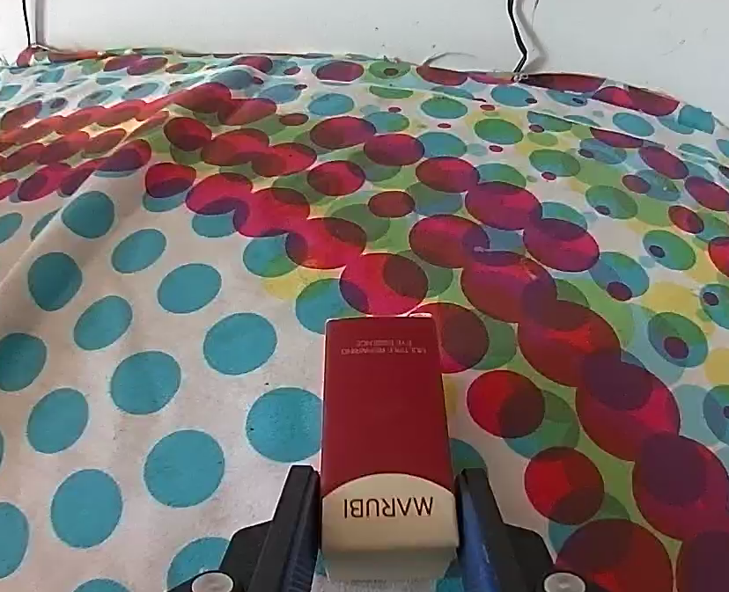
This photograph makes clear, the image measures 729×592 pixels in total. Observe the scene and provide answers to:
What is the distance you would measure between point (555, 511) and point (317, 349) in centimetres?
8.7

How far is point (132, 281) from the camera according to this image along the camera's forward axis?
7.66 inches

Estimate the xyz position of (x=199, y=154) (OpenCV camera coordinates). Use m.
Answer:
(-0.081, -0.071, 0.252)

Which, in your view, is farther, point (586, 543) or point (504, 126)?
point (504, 126)

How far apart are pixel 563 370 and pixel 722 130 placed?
0.751ft

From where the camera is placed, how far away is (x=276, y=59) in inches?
12.79

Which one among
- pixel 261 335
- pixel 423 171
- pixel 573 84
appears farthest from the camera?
pixel 573 84

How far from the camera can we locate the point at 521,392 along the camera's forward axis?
0.156 meters

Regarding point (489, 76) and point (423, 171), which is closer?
point (423, 171)

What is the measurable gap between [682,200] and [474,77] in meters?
0.140

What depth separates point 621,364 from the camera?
16.2cm

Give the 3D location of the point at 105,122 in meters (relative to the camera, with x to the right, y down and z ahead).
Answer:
(-0.155, -0.107, 0.288)

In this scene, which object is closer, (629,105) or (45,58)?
(629,105)

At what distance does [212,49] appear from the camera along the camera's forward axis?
35.3 cm

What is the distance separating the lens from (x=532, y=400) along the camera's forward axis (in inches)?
6.06

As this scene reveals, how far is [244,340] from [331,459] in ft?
0.250

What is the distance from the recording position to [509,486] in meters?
0.135

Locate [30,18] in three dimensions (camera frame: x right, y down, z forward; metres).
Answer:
(-0.294, -0.252, 0.366)

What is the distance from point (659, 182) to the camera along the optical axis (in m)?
0.231

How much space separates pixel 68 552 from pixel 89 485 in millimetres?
22

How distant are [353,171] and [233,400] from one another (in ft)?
0.394

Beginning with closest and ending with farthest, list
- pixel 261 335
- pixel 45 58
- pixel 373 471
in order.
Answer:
1. pixel 373 471
2. pixel 261 335
3. pixel 45 58

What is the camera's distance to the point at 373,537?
0.096m
